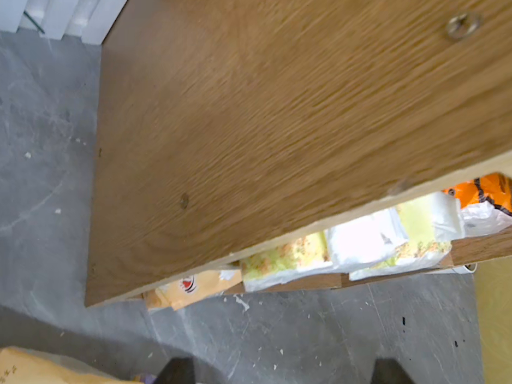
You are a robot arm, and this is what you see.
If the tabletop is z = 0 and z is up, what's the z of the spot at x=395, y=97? 29.3 cm
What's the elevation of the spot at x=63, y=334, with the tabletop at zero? 0.0 cm
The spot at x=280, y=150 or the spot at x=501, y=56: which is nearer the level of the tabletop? the spot at x=280, y=150
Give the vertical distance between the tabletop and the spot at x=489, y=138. 31.4 cm
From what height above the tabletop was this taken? 33.6 cm
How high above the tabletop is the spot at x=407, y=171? 29.1 cm
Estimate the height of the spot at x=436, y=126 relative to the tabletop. 30.2 cm
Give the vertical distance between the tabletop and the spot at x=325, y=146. 26.5 cm
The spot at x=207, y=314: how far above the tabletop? 0.0 cm
